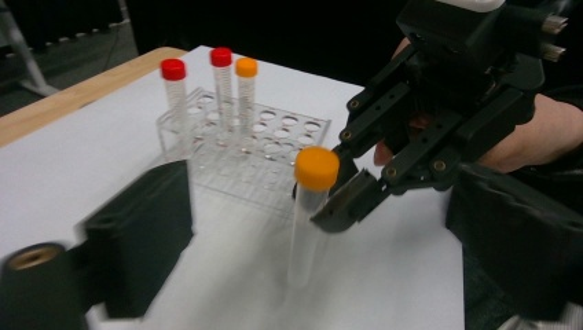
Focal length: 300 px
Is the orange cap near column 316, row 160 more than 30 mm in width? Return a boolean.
False
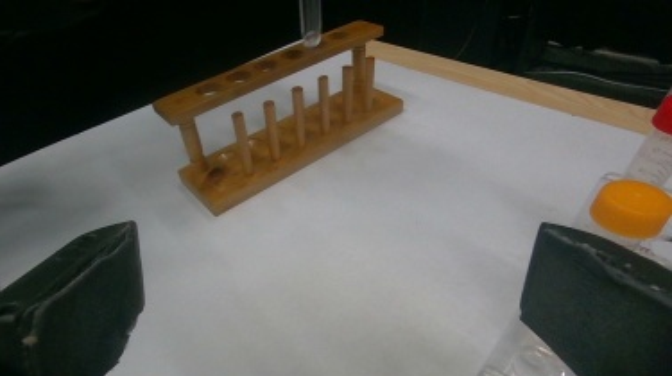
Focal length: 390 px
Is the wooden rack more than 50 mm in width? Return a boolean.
True
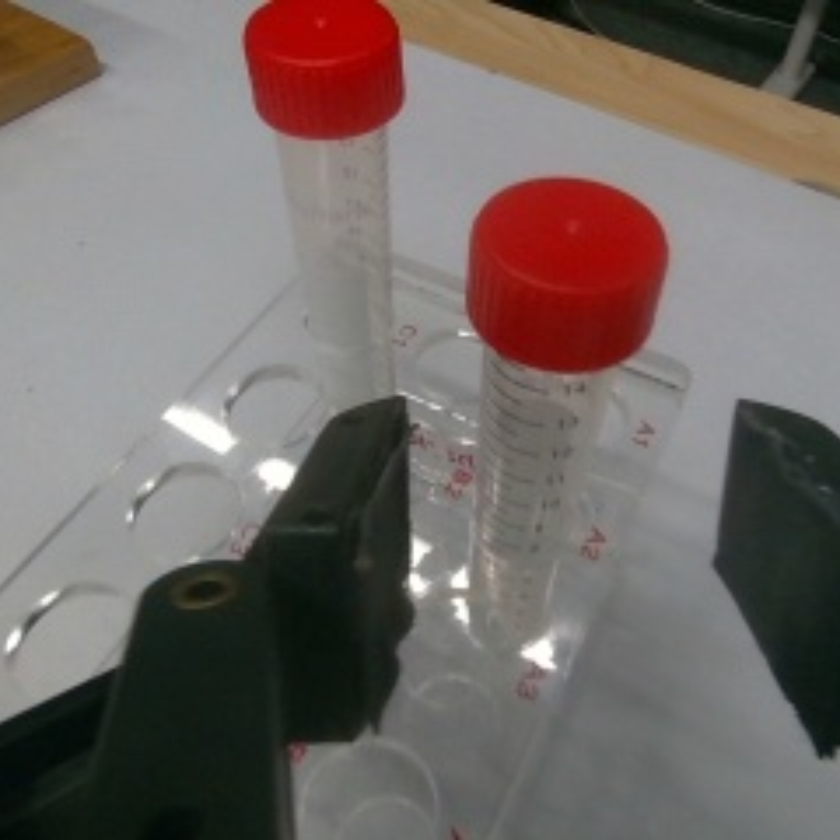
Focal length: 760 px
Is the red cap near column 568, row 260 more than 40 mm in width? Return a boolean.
False
